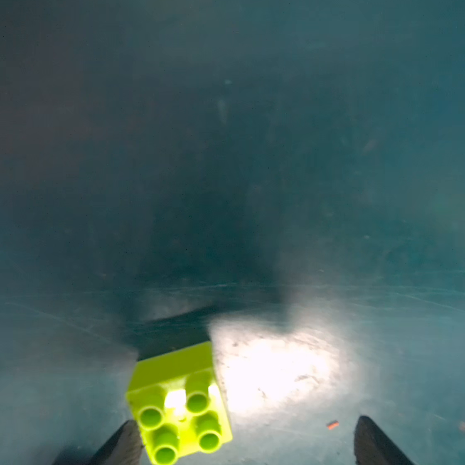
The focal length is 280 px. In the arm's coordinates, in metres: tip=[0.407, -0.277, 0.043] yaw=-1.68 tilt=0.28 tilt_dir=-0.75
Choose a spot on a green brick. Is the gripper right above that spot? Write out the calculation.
Green brick: at (178, 403)
Spot straight below the gripper: (239, 362)
Offset right in the picture: about -0.024 m
Offset up in the picture: about -0.004 m
Picture right, in the arm's axes = (cos(yaw), sin(yaw)) = (cos(-1.68), sin(-1.68)) = (-0.109, -0.994)
Picture up, in the arm's axes = (-sin(yaw), cos(yaw)) = (0.994, -0.109)
Move = offset right * picture right + offset up * picture up = -0.024 * (-0.109, -0.994) + (-0.004) * (0.994, -0.109) = (-0.001, 0.024) m
New position = tip + move = (0.407, -0.277) + (-0.001, 0.024) = (0.406, -0.253) m
Distance to move = sqrt((-0.001)^2 + 0.024^2) = 0.024 m
Lined up (within 0.02 m)? 0.024 >= 0.02, so no
